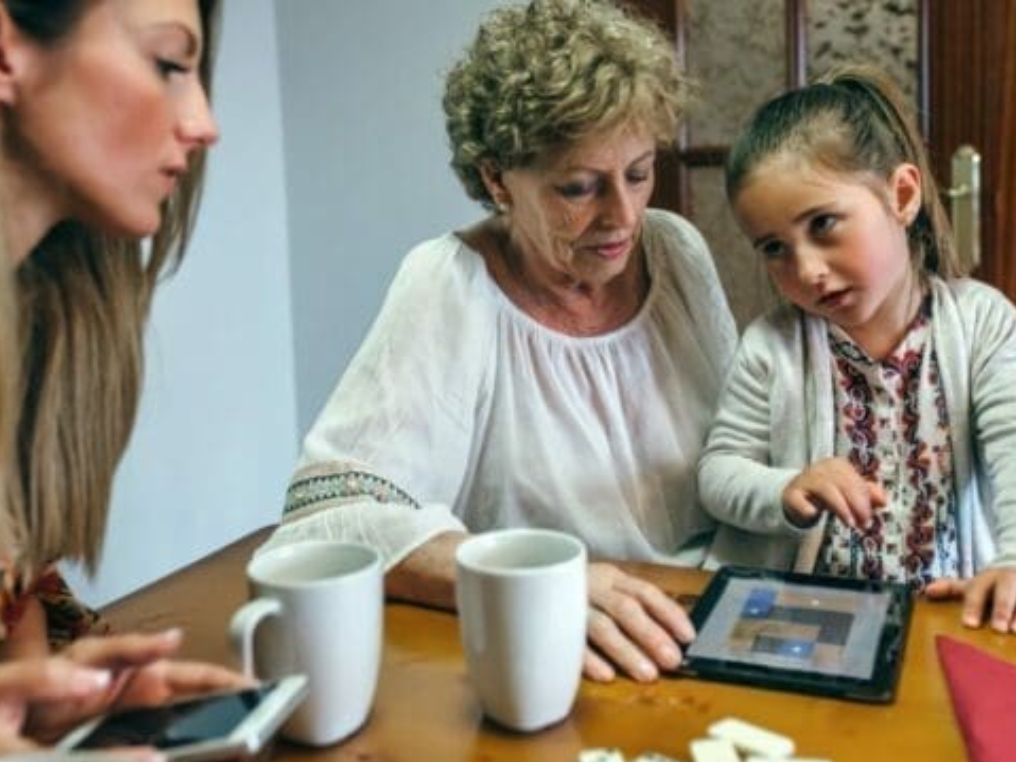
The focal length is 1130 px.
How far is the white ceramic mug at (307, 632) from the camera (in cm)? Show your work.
Edge pixels: (310, 541), (312, 747)
True size ≈ 13.7 cm
Apparent size = sqrt((312 - 310)^2 + (747 - 541)^2) = 206 px
Depth = focal length * true size / apparent size = 1130 * 13.7 / 206 = 75.2 cm
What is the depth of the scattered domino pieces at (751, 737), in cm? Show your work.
Edge pixels: (710, 724), (794, 755)
True size ≈ 5.9 cm
Apparent size = sqrt((794 - 710)^2 + (755 - 724)^2) = 90 px
Depth = focal length * true size / apparent size = 1130 * 5.9 / 90 = 74.1 cm
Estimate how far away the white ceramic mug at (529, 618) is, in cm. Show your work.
Edge pixels: (522, 529), (522, 732)
True size ≈ 13.8 cm
Apparent size = 732 - 529 = 203 px
Depth = focal length * true size / apparent size = 1130 * 13.8 / 203 = 76.8 cm
